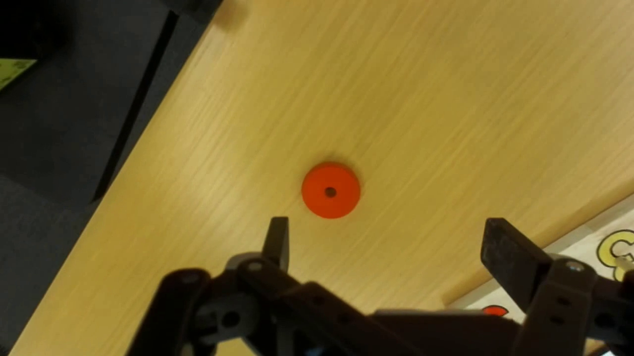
The vector from the surface at (592, 21) to the surface at (547, 206) has a length of 110 mm.
The depth of the surface at (457, 144) is 225 mm.
The surface at (132, 105) appears at a camera distance of 240 mm.
Measured from the camera, the surface at (616, 195) is 227 mm away.
Straight-line distance, the surface at (132, 105) to the surface at (541, 49): 252 mm.
The range from the camera to the surface at (541, 49) is 206 mm.
